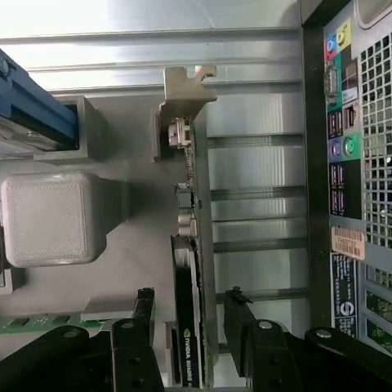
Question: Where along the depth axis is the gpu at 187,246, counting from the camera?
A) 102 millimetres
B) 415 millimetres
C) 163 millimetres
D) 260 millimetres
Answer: C

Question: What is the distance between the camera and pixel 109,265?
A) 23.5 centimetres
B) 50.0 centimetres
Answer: A

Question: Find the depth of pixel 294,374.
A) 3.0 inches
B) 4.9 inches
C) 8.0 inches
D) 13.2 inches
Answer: A

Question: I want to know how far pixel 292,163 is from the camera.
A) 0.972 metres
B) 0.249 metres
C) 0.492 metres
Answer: B

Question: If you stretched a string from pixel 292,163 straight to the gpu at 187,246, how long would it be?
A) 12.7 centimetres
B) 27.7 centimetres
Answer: A

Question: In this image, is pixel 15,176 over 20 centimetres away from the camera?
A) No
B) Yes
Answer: A

